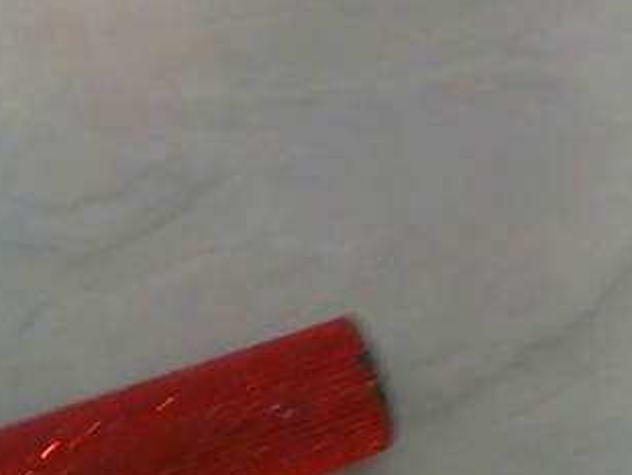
Is the spot at column 504, row 264 nearer the camera than the red bar at pixel column 172, row 455, or is it the reverse?
Answer:
The red bar at pixel column 172, row 455, it seems.
Is the spot at column 376, row 351 at less than 490 millimeters from the camera?
Answer:
Yes.
Would you say the spot at column 235, row 392 sits under 140 millimeters away from the camera?
Answer:
No.
The spot at column 392, row 239 — depth, in mm?
Answer:
Its depth is about 283 millimeters.
Camera-to-spot at column 13, row 319 range, in mm?
Answer:
It's roughly 271 millimeters from the lens.
What is the distance between the camera and the spot at column 170, row 266, in mm?
Answer:
The depth is 281 millimeters.
From this vantage point, how far off is the spot at column 131, row 200, in mm?
Answer:
Looks like 301 millimeters.
